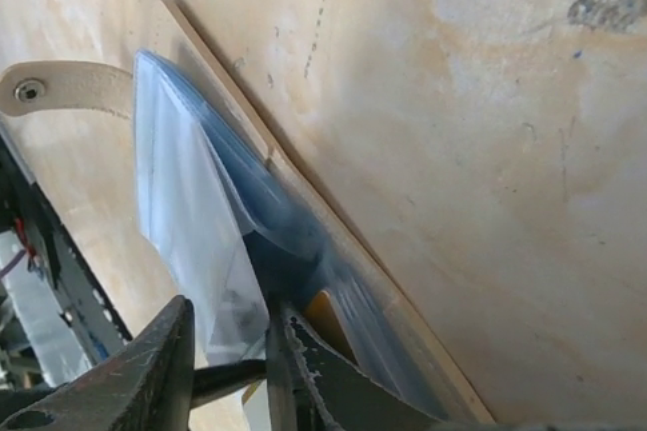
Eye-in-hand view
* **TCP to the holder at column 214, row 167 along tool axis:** 0.021 meters
